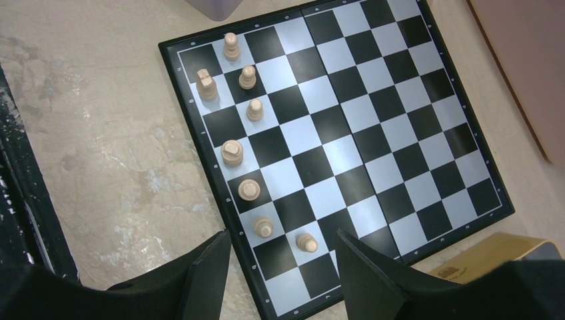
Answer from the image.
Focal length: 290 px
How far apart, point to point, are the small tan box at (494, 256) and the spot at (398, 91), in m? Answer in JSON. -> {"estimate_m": 0.185}
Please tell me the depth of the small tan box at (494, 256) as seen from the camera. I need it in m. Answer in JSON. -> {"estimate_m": 0.275}
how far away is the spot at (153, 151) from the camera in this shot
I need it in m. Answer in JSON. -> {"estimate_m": 0.268}
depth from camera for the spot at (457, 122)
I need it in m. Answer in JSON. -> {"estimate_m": 0.304}
